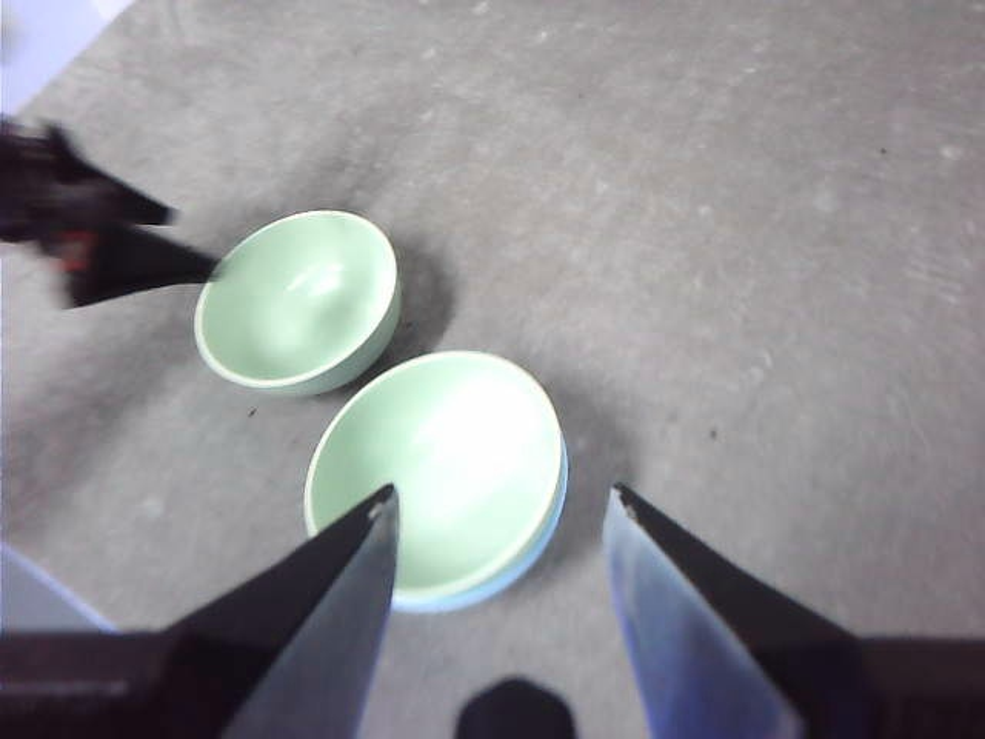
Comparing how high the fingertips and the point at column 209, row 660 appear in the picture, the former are higher.
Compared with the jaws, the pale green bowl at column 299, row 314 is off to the left.
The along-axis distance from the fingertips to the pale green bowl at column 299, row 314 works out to 36 cm.
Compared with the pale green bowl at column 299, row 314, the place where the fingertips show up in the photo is lower.
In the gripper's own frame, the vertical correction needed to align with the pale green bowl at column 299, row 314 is 7 cm down.
